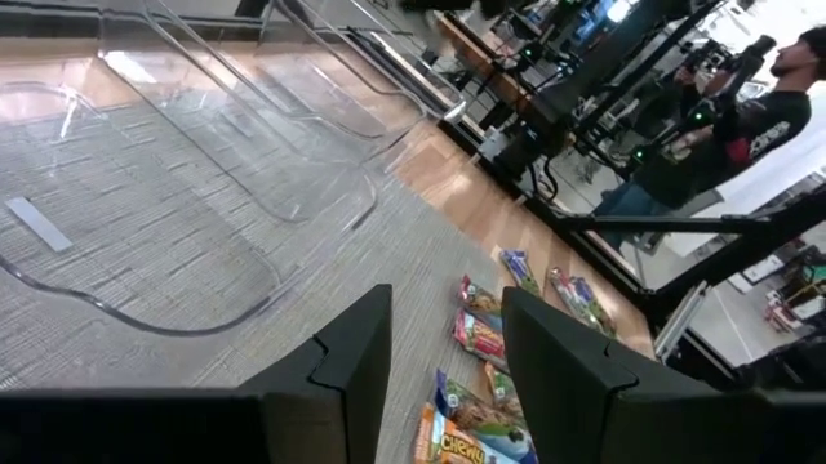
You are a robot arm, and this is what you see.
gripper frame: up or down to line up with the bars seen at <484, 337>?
down
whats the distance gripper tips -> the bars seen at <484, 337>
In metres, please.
approx 0.281m
